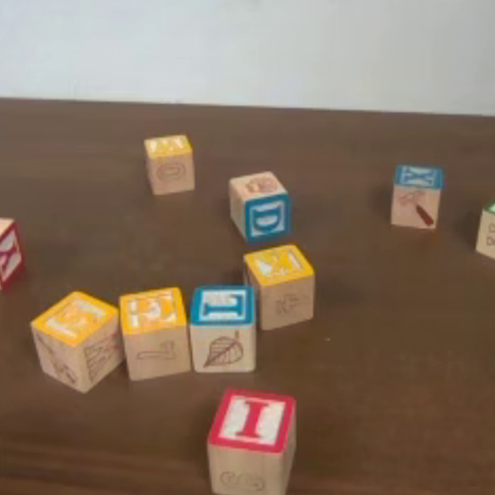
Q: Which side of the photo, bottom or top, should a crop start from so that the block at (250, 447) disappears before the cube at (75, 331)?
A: bottom
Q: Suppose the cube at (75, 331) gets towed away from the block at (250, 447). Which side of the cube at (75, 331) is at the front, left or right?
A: left
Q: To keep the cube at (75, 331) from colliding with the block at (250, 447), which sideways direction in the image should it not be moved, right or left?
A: right
